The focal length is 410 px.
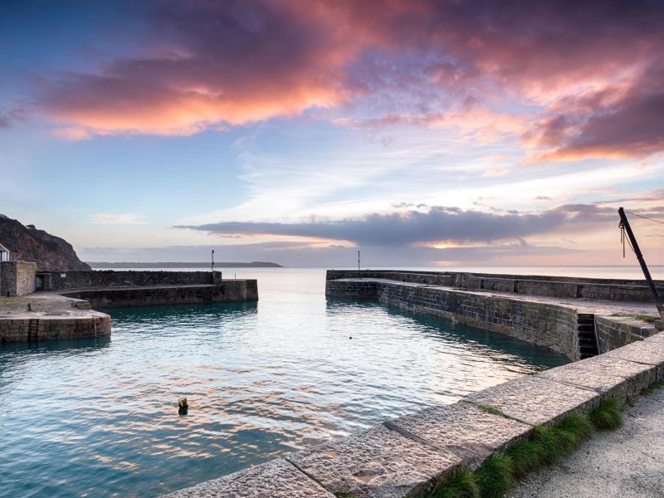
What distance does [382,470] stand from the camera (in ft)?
10.0

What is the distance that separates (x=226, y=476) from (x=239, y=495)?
9.8 inches

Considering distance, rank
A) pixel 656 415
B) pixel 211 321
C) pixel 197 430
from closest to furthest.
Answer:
pixel 656 415 < pixel 197 430 < pixel 211 321

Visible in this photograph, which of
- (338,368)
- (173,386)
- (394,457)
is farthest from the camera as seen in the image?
(338,368)

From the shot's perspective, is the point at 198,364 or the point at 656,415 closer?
the point at 656,415

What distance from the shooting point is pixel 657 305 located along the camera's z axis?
1452cm

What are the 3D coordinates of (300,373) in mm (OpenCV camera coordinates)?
(-1066, 4091, 13222)

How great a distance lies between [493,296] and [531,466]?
20.6 metres

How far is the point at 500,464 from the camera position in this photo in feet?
10.8

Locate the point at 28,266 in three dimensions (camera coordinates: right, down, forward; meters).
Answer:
(-23.46, 1.41, 30.04)

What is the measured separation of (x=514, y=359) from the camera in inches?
617

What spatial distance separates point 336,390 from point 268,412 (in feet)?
8.07

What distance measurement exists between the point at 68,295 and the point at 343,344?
946 inches

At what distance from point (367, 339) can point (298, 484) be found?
57.0ft

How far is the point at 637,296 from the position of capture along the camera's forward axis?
19.6 metres

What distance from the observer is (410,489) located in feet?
9.09

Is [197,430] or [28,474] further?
[197,430]

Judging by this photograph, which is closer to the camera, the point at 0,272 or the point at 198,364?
the point at 198,364

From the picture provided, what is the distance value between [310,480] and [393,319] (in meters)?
24.8

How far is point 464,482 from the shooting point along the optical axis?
3.02 m

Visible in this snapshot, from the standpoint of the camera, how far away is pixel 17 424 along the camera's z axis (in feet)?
28.5

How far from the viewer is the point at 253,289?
4201cm

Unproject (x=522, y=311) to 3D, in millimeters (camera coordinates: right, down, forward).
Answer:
(8931, 2972, 19725)
